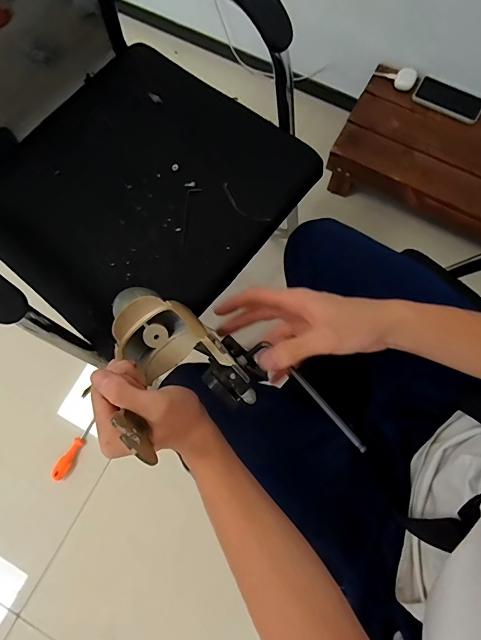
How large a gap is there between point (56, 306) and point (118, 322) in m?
0.239

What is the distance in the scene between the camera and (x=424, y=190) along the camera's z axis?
940 mm

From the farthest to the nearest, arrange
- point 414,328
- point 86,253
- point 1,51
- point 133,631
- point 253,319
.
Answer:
point 1,51 → point 133,631 → point 86,253 → point 253,319 → point 414,328

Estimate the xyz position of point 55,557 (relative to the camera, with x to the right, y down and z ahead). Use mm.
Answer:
(-447, 575, 960)

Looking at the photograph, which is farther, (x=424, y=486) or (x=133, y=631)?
(x=133, y=631)

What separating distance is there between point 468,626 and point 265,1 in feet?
2.184

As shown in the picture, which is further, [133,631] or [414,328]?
[133,631]

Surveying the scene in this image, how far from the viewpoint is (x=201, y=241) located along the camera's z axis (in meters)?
0.628

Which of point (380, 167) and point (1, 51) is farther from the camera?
point (1, 51)

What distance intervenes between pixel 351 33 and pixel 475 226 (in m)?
0.579

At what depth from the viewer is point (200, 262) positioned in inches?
24.66

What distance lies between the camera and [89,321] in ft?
1.987

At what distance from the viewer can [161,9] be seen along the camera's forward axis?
1171 mm

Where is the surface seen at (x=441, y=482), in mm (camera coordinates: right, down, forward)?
(215, 175, 426)

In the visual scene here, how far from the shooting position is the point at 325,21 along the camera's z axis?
1.011 metres

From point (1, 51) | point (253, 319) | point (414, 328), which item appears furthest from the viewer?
point (1, 51)

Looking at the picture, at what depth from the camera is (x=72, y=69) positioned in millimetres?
1477

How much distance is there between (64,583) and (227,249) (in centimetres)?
89.3

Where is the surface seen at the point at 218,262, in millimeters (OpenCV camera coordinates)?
(-35, -90, 621)

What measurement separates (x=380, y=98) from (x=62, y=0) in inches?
45.60

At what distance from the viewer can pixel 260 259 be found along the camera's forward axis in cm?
113.2

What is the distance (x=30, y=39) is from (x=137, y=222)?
1.235 m

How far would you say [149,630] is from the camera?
3.036 ft
